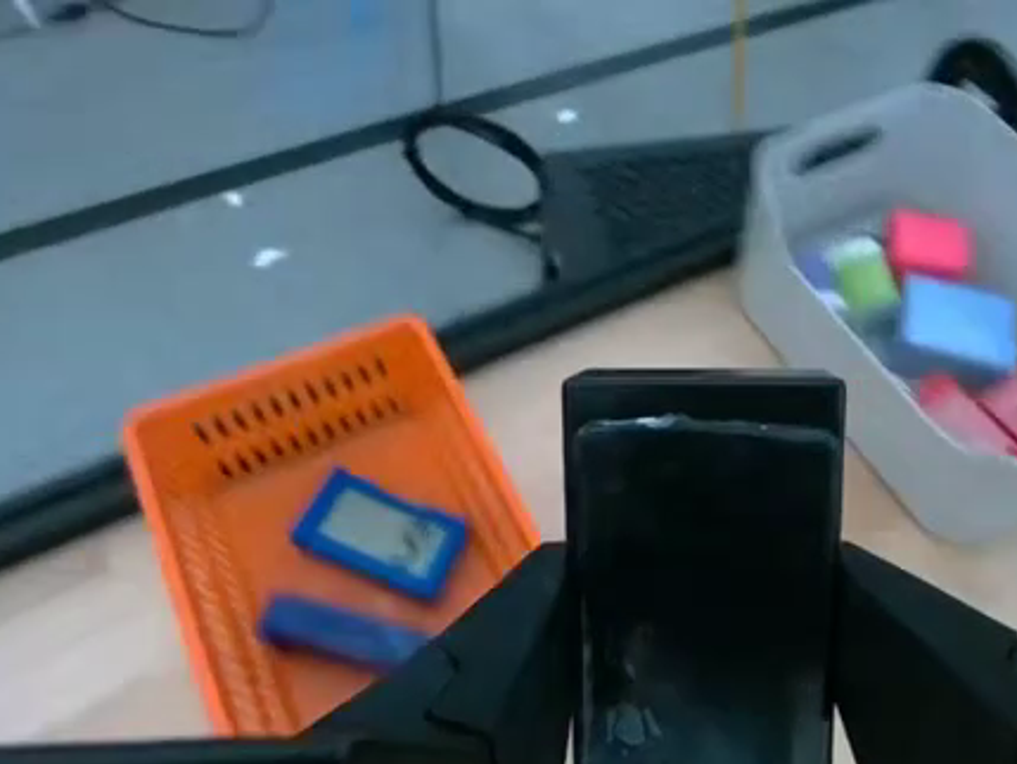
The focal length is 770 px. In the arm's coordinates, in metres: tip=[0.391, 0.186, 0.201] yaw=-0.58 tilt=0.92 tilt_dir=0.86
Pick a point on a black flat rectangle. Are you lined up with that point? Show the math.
Black flat rectangle: at (710, 596)
Spot straight below the gripper: (693, 569)
Error right in the picture ≈ -0.003 m
Error up in the picture ≈ -0.009 m
Picture right, in the arm's axes = (cos(yaw), sin(yaw)) = (cos(-0.58), sin(-0.58)) = (0.836, -0.548)
Picture up, in the arm's axes = (-sin(yaw), cos(yaw)) = (0.548, 0.836)
Move = error right × picture right + error up × picture up = -0.003 × (0.836, -0.548) + (-0.009) × (0.548, 0.836) = (-0.007, -0.006) m
Target = tip + move = (0.391, 0.186) + (-0.007, -0.006) = (0.384, 0.180) m
Length of the move = √((-0.007)² + (-0.006)²) = 0.009 m
Lined up (within 0.02 m)? 0.009 < 0.02, so yes
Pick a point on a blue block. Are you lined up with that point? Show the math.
Blue block: at (337, 627)
Spot straight below the gripper: (693, 569)
Error right in the picture ≈ -0.084 m
Error up in the picture ≈ 0.046 m (measured in the arm's xy plane; from this camera angle, the point appears below the landing spot)
Picture right, in the arm's axes = (cos(yaw), sin(yaw)) = (cos(-0.58), sin(-0.58)) = (0.836, -0.548)
Picture up, in the arm's axes = (-sin(yaw), cos(yaw)) = (0.548, 0.836)
Move = error right × picture right + error up × picture up = -0.084 × (0.836, -0.548) + 0.046 × (0.548, 0.836) = (-0.045, 0.084) m
Target = tip + move = (0.391, 0.186) + (-0.045, 0.084) = (0.346, 0.270) m
Length of the move = √((-0.045)² + 0.084²) = 0.095 m
Lined up (within 0.02 m)? 0.095 ≥ 0.02, so no
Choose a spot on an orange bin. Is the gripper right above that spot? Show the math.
Orange bin: at (252, 518)
Spot straight below the gripper: (693, 569)
Error right in the picture ≈ -0.132 m
Error up in the picture ≈ 0.097 m
Picture right, in the arm's axes = (cos(yaw), sin(yaw)) = (cos(-0.58), sin(-0.58)) = (0.836, -0.548)
Picture up, in the arm's axes = (-sin(yaw), cos(yaw)) = (0.548, 0.836)
Move = error right × picture right + error up × picture up = -0.132 × (0.836, -0.548) + 0.097 × (0.548, 0.836) = (-0.057, 0.153) m
Target = tip + move = (0.391, 0.186) + (-0.057, 0.153) = (0.334, 0.339) m
Length of the move = √((-0.057)² + 0.153²) = 0.163 m
Lined up (within 0.02 m)? 0.163 ≥ 0.02, so no
